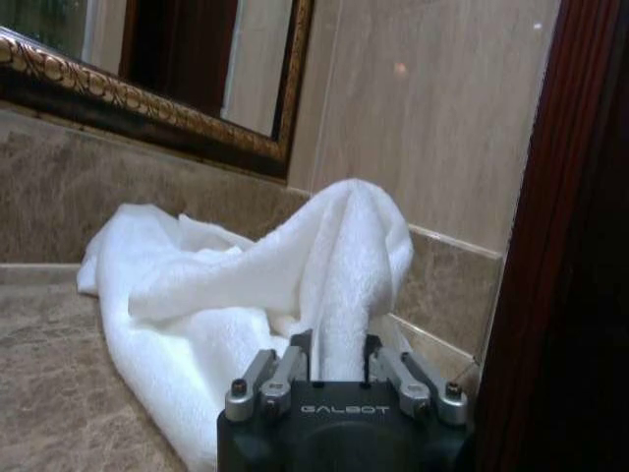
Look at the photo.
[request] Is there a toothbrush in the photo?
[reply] No, there isn't.
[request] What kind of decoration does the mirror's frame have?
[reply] The frame has an ornate, gold-coloured carved pattern along it.
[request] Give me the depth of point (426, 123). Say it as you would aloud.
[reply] five hundred twenty-five millimetres
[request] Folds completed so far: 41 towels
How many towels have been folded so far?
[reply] 41 towels
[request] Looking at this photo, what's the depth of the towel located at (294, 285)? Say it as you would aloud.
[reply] two hundred forty-two millimetres
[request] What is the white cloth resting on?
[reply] The white cloth is resting on a brown stone countertop.
